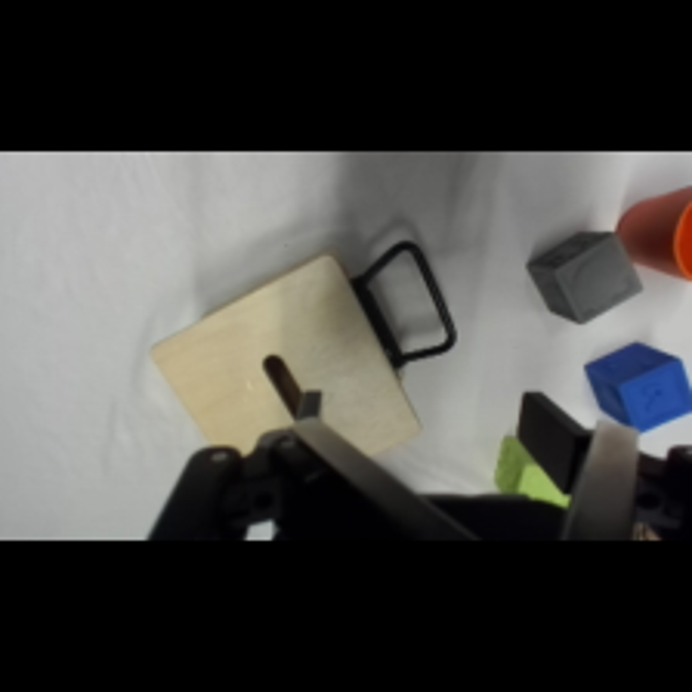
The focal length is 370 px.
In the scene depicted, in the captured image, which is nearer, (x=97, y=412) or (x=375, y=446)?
(x=375, y=446)

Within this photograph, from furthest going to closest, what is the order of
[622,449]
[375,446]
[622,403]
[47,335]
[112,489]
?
[112,489] > [47,335] > [622,403] > [375,446] > [622,449]

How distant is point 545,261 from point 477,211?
0.076 metres

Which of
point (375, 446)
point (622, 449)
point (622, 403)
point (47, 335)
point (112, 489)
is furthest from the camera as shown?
point (112, 489)

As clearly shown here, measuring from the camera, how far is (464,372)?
1.277ft

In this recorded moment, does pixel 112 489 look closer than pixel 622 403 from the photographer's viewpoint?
No

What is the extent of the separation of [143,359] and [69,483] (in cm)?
18.3

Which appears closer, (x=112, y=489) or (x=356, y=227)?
(x=356, y=227)

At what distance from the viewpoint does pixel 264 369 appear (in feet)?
0.925

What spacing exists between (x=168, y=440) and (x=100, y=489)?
10.8 cm

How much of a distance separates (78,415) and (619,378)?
0.547m

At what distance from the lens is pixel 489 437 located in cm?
40.8

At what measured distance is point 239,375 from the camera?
283mm

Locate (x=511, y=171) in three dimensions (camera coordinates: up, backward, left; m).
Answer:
(0.163, -0.338, -0.148)

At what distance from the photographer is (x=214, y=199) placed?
347mm

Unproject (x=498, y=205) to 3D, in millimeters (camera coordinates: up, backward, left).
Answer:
(135, -346, -140)

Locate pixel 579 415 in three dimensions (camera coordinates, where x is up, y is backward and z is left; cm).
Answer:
(-7.0, -40.0, -24.8)

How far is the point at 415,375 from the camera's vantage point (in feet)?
1.283

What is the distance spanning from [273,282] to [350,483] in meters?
0.204

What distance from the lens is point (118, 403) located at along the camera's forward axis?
0.402 metres

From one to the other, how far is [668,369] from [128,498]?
0.569m

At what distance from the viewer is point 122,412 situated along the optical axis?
40.5 cm

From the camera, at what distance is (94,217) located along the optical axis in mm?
352
